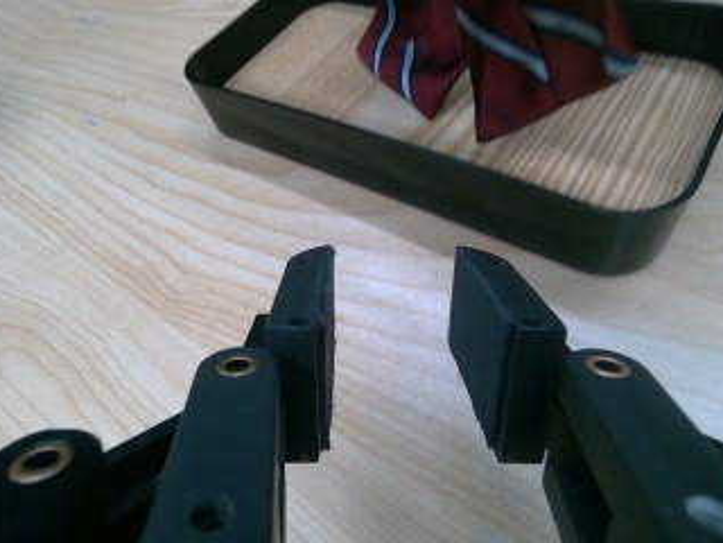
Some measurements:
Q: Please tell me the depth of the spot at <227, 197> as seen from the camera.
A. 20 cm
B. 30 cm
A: A
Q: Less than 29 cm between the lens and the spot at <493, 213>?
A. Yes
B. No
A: A
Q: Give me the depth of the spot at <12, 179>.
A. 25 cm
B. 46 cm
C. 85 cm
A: A
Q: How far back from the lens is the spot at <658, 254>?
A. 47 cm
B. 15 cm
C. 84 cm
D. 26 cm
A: B
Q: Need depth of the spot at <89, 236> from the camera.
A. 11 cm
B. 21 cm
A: B
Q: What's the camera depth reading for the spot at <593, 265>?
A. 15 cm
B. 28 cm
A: A
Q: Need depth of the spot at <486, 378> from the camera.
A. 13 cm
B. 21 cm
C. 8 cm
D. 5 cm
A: C
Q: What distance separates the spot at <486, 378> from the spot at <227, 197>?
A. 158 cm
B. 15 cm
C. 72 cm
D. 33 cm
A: B
